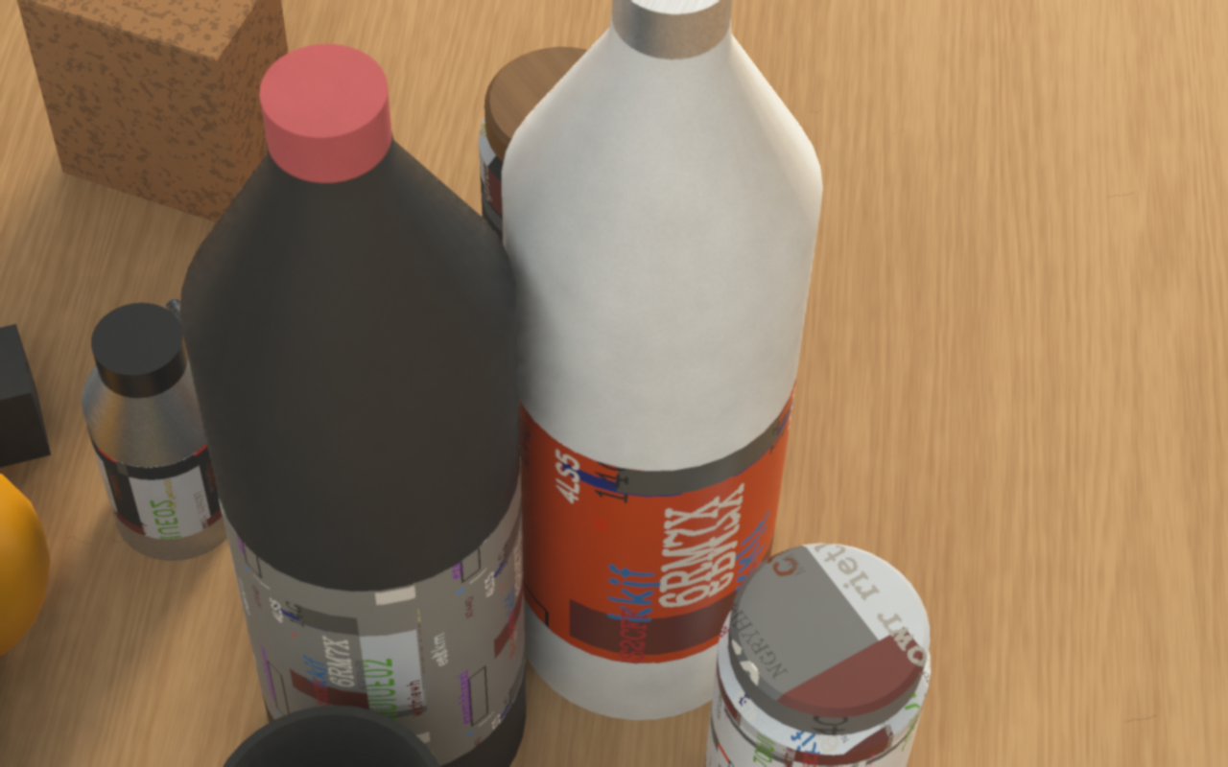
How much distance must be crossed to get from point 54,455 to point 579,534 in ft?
0.809

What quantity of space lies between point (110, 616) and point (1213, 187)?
47.1 cm

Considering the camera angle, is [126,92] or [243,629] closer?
[243,629]

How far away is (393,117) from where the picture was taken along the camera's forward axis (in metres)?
0.950

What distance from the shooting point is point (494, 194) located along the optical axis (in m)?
0.815

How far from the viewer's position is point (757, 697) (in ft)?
2.154

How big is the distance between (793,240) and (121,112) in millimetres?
366

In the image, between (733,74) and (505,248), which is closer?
(733,74)

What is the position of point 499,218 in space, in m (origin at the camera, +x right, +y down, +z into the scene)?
(-0.041, -0.060, 0.823)

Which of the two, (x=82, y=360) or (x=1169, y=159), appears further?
(x=1169, y=159)

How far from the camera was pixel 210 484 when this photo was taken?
0.796 metres

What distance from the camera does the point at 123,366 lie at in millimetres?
746

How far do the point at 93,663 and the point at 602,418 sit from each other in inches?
9.82

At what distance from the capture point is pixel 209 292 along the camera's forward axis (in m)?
0.579

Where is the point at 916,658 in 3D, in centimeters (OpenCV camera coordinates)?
(8.7, 7.9, 65.6)

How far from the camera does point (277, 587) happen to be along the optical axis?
2.128 feet

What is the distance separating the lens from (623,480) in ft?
2.192
